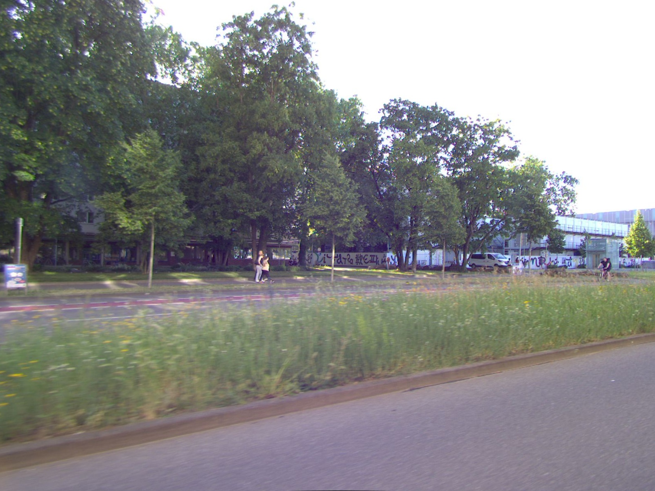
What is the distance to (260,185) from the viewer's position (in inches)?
1000

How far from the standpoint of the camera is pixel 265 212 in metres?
25.3

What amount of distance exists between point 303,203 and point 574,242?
64119 mm

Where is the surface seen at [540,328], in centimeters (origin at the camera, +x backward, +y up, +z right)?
(-618, -125, 334)

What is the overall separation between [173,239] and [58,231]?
600 centimetres

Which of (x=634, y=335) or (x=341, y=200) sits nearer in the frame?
(x=634, y=335)

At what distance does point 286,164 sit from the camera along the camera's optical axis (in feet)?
79.7

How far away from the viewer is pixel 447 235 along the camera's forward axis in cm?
2814

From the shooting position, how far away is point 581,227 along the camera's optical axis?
66542 millimetres

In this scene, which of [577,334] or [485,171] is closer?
[577,334]

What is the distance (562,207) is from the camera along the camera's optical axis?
3063 inches

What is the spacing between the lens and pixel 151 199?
1899cm

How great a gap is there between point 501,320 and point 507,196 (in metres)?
33.2

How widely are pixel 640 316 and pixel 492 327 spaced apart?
12.9ft

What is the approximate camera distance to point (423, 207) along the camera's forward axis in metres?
27.9

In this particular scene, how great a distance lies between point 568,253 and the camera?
66613 mm

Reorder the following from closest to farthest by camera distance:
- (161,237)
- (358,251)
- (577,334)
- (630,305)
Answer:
(577,334) → (630,305) → (161,237) → (358,251)

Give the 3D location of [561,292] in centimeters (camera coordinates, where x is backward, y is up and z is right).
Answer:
(-778, -89, 462)

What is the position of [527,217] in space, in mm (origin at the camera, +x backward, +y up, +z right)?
(-31841, 2211, 16118)

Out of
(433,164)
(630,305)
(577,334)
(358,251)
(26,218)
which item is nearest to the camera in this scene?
(577,334)

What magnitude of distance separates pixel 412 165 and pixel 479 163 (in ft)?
17.8

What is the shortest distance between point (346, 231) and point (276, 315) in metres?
16.9

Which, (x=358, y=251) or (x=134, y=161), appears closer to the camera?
(x=134, y=161)
